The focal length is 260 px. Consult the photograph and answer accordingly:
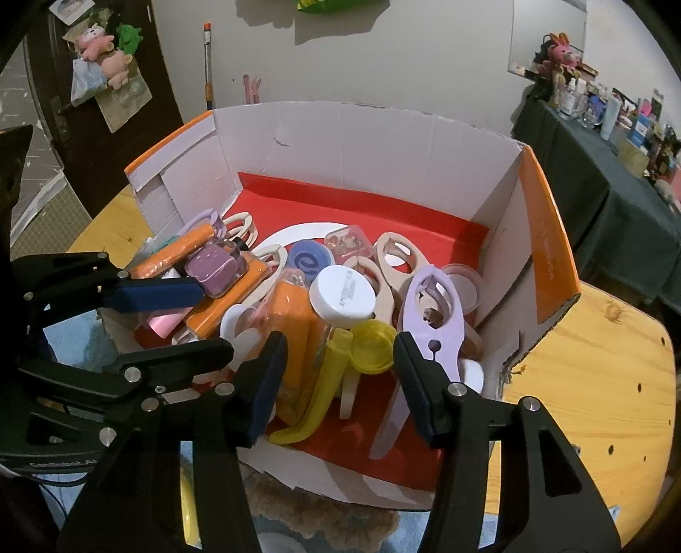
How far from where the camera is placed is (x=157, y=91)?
996 millimetres

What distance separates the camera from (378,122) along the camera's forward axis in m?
0.172

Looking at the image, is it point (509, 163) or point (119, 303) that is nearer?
point (119, 303)

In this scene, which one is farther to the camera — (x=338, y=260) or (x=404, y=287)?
(x=338, y=260)

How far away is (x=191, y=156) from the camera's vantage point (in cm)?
20.5

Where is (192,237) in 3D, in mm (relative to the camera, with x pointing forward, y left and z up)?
(162, 102, 24)

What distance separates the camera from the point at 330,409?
0.457ft

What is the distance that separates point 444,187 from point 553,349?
165 millimetres

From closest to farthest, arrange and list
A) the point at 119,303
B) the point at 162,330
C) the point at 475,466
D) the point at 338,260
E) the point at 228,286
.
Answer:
the point at 475,466
the point at 119,303
the point at 162,330
the point at 228,286
the point at 338,260

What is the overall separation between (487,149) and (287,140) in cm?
16.6

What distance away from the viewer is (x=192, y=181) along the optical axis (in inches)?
8.53

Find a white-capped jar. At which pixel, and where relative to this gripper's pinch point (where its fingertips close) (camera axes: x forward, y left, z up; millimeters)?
(343, 296), offset (17, -1, 22)

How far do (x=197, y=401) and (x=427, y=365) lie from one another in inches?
3.16

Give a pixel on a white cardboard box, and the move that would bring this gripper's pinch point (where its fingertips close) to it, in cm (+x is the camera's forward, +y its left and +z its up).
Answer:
(366, 145), offset (6.1, -2.1, 13.6)

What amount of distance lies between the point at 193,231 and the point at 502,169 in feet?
0.743

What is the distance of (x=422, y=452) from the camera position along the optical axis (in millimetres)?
118

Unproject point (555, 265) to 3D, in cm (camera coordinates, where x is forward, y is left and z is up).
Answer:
(7.6, -8.4, 0.2)

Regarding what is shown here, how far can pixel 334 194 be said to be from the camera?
0.238 metres

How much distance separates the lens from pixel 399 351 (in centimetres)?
10.2

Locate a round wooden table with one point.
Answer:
(596, 362)
